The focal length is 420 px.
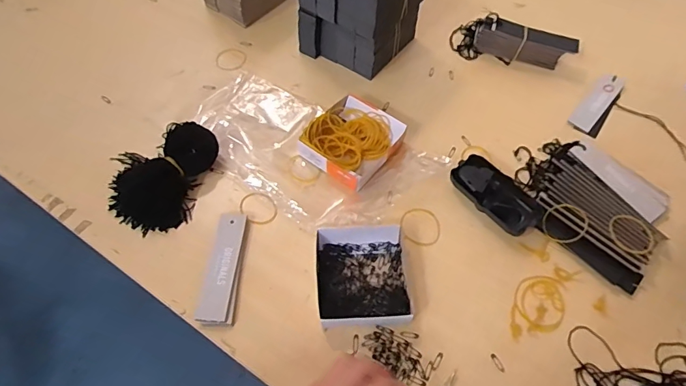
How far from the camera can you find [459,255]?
491 millimetres

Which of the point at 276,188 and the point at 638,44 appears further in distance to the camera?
the point at 638,44

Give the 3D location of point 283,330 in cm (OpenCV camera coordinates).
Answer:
(-6.3, 14.6, 44.4)

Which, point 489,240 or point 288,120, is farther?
point 288,120

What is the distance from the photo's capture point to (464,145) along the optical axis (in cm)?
57.0

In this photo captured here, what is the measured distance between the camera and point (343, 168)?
1.776 ft

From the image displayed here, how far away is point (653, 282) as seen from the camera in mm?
465

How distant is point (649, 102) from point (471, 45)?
0.267 meters

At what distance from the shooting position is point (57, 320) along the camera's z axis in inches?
46.40

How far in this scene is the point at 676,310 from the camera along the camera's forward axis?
1.483 feet

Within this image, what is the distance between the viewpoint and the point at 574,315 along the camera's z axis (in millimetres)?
448

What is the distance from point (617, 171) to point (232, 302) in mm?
492

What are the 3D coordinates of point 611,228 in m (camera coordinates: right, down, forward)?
(0.304, 0.040, 0.475)

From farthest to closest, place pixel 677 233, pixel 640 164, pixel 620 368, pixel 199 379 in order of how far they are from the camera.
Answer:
pixel 199 379
pixel 640 164
pixel 677 233
pixel 620 368

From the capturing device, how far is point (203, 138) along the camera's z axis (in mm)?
528

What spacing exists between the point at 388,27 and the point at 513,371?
444mm

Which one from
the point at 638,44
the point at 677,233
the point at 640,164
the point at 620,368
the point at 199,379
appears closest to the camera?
the point at 620,368

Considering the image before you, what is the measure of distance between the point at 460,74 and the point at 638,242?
32.9cm

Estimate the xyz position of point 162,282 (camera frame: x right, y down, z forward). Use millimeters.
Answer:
(-205, 102, 477)

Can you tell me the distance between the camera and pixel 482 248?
494 mm

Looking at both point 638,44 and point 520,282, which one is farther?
point 638,44

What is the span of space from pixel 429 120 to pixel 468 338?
0.302 meters

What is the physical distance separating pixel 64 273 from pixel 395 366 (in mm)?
1134
